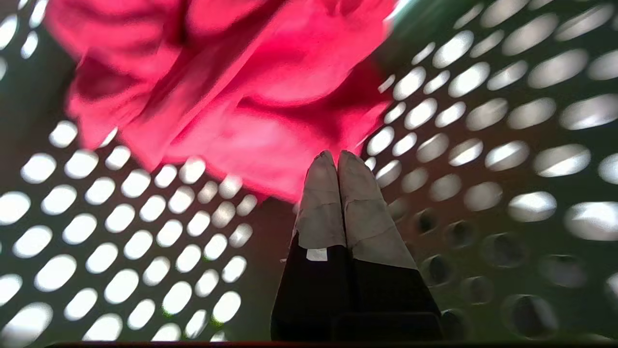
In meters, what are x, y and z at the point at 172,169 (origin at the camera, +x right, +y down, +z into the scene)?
(-0.118, -0.004, 0.271)

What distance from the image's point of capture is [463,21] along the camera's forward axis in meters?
0.200

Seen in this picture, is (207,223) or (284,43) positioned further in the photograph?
(207,223)

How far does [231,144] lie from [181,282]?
118mm

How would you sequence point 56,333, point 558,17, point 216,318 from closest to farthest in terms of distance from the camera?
point 558,17 → point 56,333 → point 216,318

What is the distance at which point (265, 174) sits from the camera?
245mm

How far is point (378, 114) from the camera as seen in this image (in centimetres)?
24.6

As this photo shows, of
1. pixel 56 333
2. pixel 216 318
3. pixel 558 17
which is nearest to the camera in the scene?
pixel 558 17

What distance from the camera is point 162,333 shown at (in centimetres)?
23.3

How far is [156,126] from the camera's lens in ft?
0.689

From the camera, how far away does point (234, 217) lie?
28.5cm

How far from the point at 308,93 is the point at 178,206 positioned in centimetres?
14.7

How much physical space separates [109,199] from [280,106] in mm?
152

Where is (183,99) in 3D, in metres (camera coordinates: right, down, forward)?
(-0.082, -0.048, 0.204)

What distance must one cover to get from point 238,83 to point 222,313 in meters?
0.181

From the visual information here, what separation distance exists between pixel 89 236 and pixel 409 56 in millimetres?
271

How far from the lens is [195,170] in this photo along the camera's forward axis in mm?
279

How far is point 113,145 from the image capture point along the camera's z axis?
252mm

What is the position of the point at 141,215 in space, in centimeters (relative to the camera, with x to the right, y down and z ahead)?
(-13.5, 3.3, 25.3)

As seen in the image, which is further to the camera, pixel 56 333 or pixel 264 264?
pixel 264 264

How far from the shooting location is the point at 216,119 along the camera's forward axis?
8.52 inches

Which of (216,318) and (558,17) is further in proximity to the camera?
(216,318)

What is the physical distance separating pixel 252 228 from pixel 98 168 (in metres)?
0.131
